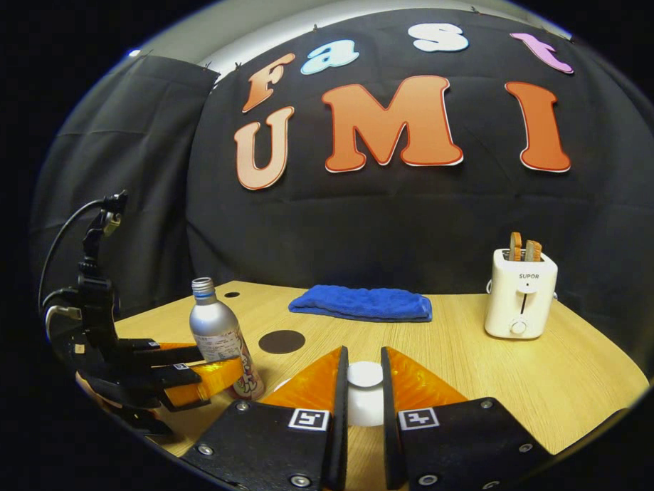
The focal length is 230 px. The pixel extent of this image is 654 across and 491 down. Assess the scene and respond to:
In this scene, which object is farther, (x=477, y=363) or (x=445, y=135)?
(x=445, y=135)

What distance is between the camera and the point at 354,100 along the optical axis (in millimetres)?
537

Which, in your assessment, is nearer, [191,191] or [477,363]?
[477,363]

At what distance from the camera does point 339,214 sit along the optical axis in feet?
2.089

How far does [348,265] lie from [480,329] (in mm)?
412

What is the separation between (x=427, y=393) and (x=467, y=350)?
314 millimetres

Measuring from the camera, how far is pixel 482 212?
44.5 centimetres

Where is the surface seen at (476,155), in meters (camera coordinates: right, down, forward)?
(0.340, -0.245, 0.410)

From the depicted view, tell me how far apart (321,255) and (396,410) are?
624 millimetres

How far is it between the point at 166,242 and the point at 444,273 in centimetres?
113.7

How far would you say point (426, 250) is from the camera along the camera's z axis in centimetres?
54.5

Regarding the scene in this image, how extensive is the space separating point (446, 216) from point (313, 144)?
1.467 feet

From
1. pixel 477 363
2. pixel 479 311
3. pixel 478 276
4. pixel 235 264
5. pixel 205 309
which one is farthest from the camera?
pixel 235 264

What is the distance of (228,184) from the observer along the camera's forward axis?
0.840 metres

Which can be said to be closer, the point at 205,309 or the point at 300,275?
the point at 205,309

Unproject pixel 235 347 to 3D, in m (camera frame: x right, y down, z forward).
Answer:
(-0.112, 0.132, 0.227)

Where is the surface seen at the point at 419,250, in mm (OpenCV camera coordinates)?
(239, 14, 554)

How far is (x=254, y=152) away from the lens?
75.9 centimetres

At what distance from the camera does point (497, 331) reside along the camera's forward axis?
298 millimetres

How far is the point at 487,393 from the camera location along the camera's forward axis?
0.179 metres

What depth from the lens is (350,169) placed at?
0.588 metres

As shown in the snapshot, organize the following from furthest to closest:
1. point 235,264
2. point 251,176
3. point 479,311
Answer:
1. point 235,264
2. point 251,176
3. point 479,311

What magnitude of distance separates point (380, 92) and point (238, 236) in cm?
74.5
